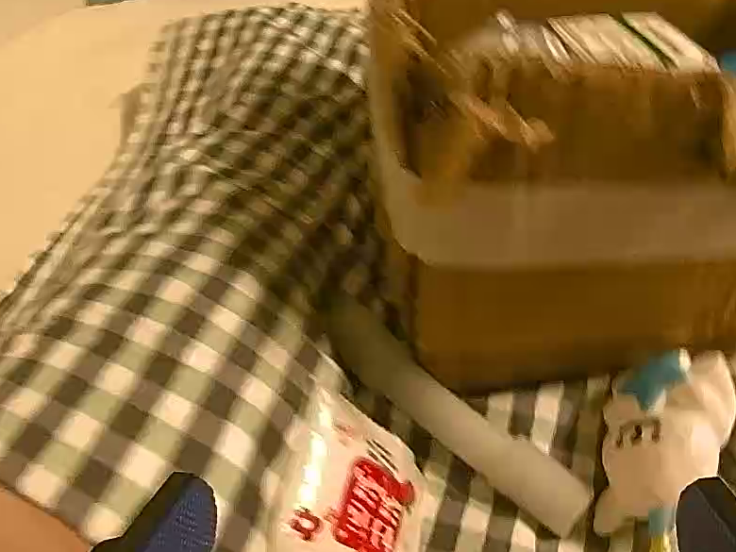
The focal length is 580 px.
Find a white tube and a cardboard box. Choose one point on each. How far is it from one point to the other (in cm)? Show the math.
White tube: at (460, 414), depth ≈ 21.7 cm
Cardboard box: at (656, 228), depth ≈ 17.0 cm
Offset across the image ≈ 8.7 cm
Depth offset = 21.7 - 17.0 = 4.7 cm
Distance = sqrt(offset across the image^2 + depth offset^2) = sqrt(8.7^2 + 4.7^2) = 9.9 cm
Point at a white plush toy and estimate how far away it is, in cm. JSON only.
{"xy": [667, 436], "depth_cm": 18.4}
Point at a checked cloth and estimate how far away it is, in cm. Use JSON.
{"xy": [165, 312], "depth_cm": 15.8}
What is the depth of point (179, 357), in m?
0.148
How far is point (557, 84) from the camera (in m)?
0.132
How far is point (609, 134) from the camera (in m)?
0.143
